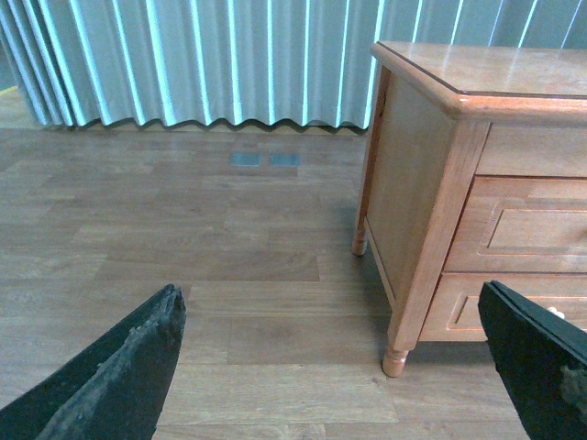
- I'd like to know the distance between the spot at pixel column 200, row 120 and the drawer @ column 541, row 230.
- The drawer @ column 541, row 230 lies at a distance from the spot at pixel column 200, row 120 of about 1.65m.
- Estimate the camera's range to the spot at pixel column 188, row 56.
- The range from the camera to the spot at pixel column 188, row 56 is 1.63m.
- Which is nearer to the camera, would you say: the spot at pixel column 464, row 176 or the spot at pixel column 76, row 148?
- Between the spot at pixel column 464, row 176 and the spot at pixel column 76, row 148, the lens is nearest to the spot at pixel column 464, row 176.
